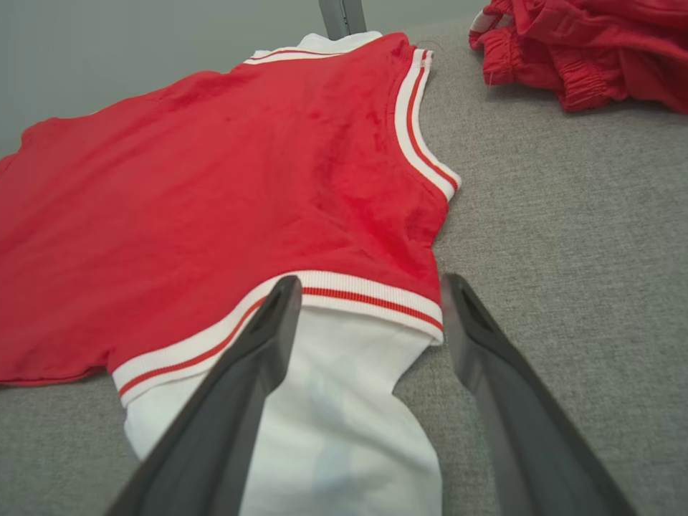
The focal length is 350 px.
larger camera distance the surface at (282, 24) or the surface at (629, 56) - The surface at (282, 24)
the surface at (624, 378) distance from viewpoint - 12 cm
Distance (the surface at (29, 476), the surface at (282, 24)) - 66 cm
estimated depth of the surface at (29, 476) - 15 cm
farther from camera (the surface at (532, 172) vs the surface at (653, 226)) - The surface at (532, 172)
